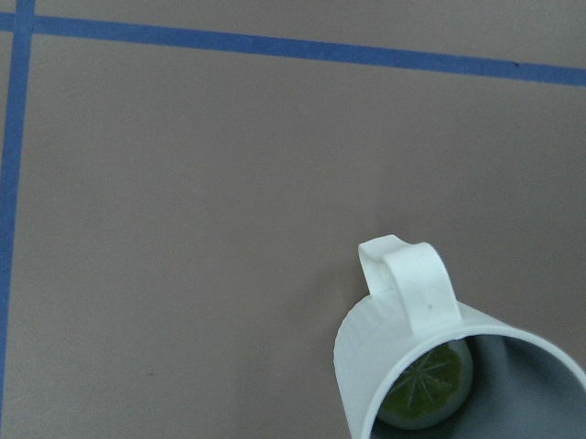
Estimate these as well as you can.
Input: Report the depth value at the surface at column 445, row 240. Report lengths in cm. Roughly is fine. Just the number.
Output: 23
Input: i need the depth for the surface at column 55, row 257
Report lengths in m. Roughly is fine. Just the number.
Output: 0.23
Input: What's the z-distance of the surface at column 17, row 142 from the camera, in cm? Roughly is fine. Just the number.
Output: 23
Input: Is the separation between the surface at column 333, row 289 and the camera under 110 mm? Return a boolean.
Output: false
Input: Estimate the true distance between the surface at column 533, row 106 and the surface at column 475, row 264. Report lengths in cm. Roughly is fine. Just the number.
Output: 9
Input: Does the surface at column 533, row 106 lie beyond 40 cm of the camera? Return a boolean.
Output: false
